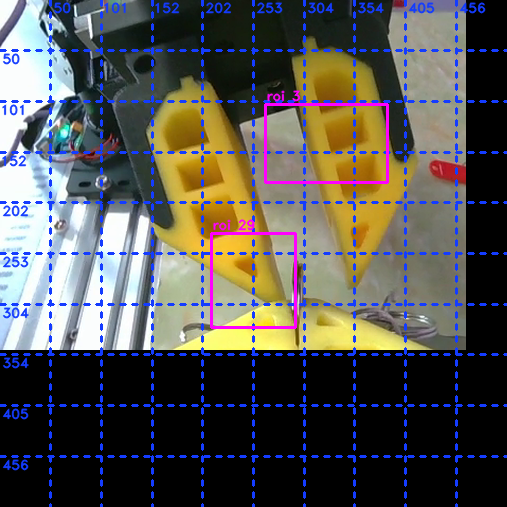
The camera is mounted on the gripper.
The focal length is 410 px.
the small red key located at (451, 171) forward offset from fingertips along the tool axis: 293 mm
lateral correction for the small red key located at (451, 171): Right
